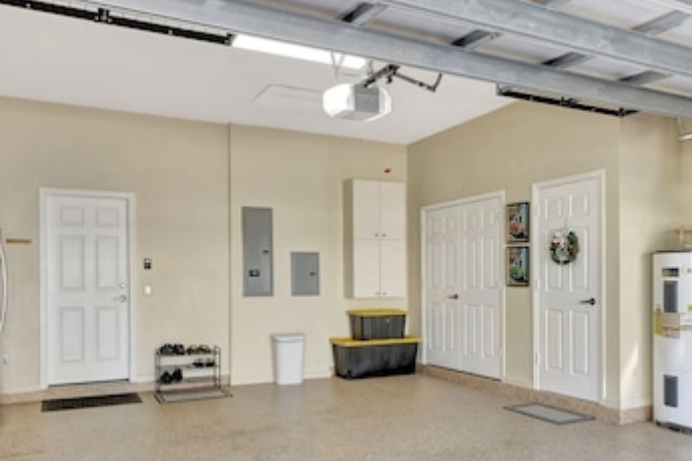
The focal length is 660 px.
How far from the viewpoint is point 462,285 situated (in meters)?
7.42

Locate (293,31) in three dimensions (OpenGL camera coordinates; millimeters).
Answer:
(-232, 911, -3125)

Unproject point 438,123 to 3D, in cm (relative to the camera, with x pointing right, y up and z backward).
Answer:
(105, 118, -741)

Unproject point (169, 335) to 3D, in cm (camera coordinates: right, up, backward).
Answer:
(-190, -116, -720)

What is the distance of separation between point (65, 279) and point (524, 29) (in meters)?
5.46

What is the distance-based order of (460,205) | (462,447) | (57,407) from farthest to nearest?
(460,205) → (57,407) → (462,447)

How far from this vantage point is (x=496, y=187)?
6890 mm

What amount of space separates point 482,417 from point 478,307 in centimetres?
176

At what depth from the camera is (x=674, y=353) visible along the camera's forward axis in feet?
16.5

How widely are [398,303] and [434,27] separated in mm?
5424

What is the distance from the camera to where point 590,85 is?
4.03 m

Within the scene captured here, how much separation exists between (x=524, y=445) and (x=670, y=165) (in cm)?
286

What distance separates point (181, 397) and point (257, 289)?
155 cm

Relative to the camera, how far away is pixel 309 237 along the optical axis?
7.95m

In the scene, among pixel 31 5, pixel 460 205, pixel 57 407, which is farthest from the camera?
pixel 460 205

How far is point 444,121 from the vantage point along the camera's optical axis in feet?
24.0

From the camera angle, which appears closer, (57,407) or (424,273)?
(57,407)

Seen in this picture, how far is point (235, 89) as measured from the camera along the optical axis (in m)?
6.16

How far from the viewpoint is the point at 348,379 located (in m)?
7.65

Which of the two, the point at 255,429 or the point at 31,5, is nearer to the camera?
the point at 31,5

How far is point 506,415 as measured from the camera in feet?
18.5

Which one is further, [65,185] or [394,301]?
[394,301]

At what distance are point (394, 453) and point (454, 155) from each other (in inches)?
160
